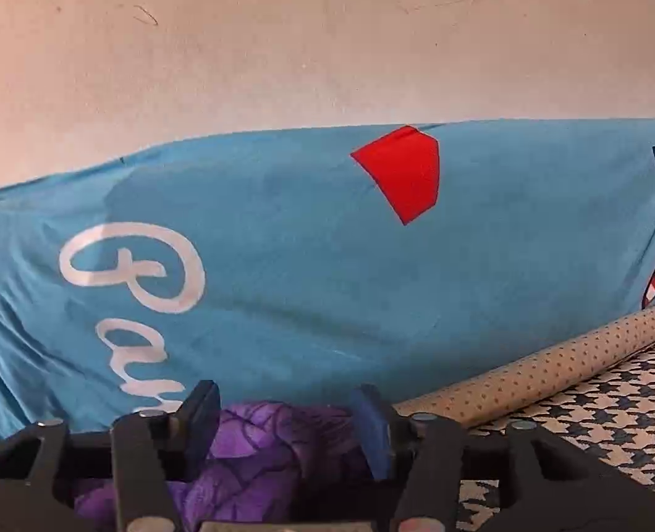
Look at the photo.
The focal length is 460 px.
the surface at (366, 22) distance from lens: 31.6 cm
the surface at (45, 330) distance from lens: 23.1 cm
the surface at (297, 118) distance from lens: 32.8 cm
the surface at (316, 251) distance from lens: 26.6 cm
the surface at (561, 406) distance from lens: 26.9 cm
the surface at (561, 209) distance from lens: 30.7 cm
